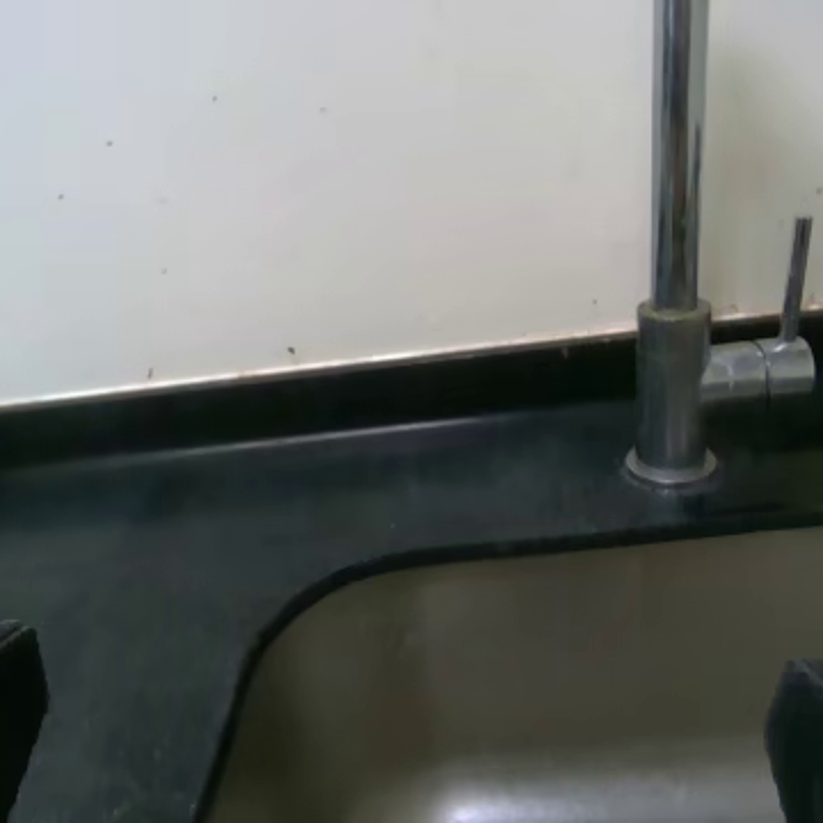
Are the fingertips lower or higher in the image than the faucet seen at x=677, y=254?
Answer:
lower
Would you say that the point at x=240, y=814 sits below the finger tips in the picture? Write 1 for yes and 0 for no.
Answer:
1
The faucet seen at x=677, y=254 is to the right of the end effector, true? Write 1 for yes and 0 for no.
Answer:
1
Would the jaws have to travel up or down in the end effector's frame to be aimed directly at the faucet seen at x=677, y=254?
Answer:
down
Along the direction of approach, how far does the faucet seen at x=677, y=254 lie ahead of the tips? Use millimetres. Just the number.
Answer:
299
